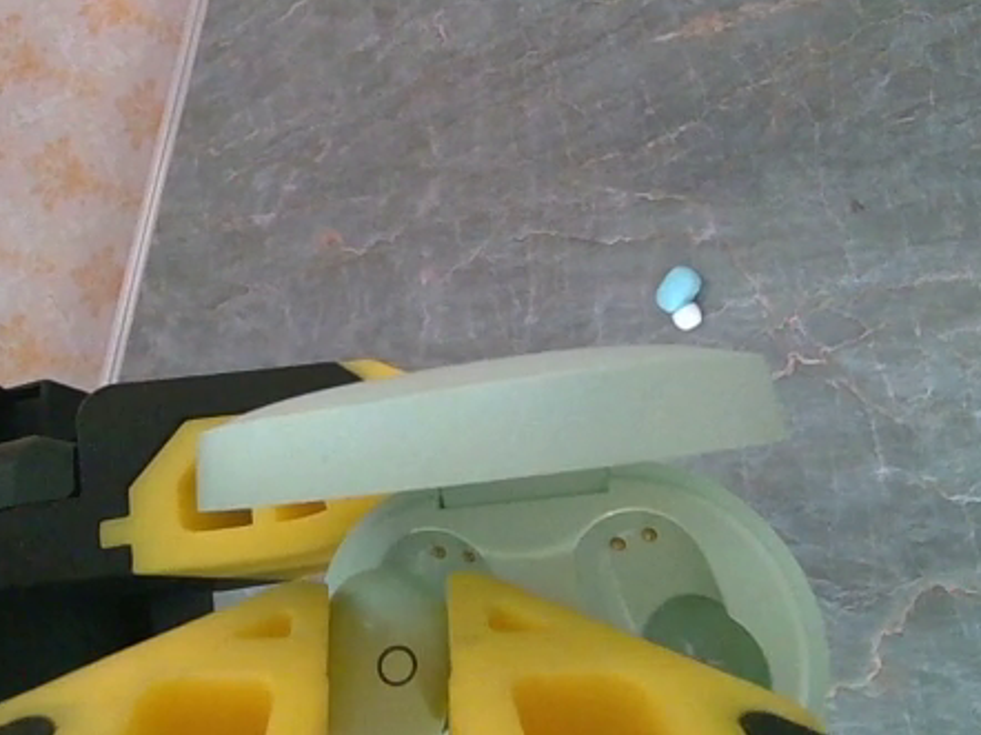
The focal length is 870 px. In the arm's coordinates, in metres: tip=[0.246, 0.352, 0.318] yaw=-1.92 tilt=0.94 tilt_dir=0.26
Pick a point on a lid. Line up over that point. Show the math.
Lid: pixel (493, 427)
Going straight down, the gripper lands at: (394, 618)
Error right in the image ~ 0.025 m
Error up in the image ~ 0.016 m
Image right, in the arm's axes = (cos(yaw), sin(yaw)) = (cos(-1.92), sin(-1.92)) = (-0.342, -0.940)
Image up, in the arm's axes = (-sin(yaw), cos(yaw)) = (0.940, -0.342)
Move = error right * image right + error up * image up = 0.025 * (-0.342, -0.940) + 0.016 * (0.940, -0.342) = (0.006, -0.029) m
New position = tip + move = (0.246, 0.352) + (0.006, -0.029) = (0.252, 0.323) m
Length of the move = sqrt(0.006**2 + (-0.029)**2) = 0.030 m
Lined up to begin with (within 0.02 m)? 0.030 >= 0.02, so no
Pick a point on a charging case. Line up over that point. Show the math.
Charging case: pixel (760, 556)
Going straight down, the gripper lands at: (394, 618)
Error right in the image ~ 0.033 m
Error up in the image ~ 0.006 m
Image right, in the arm's axes = (cos(yaw), sin(yaw)) = (cos(-1.92), sin(-1.92)) = (-0.342, -0.940)
Image up, in the arm's axes = (-sin(yaw), cos(yaw)) = (0.940, -0.342)
Move = error right * image right + error up * image up = 0.033 * (-0.342, -0.940) + 0.006 * (0.940, -0.342) = (-0.006, -0.033) m
New position = tip + move = (0.246, 0.352) + (-0.006, -0.033) = (0.240, 0.319) m
Length of the move = sqrt((-0.006)**2 + (-0.033)**2) = 0.034 m
Lined up to begin with (within 0.02 m)? 0.034 >= 0.02, so no
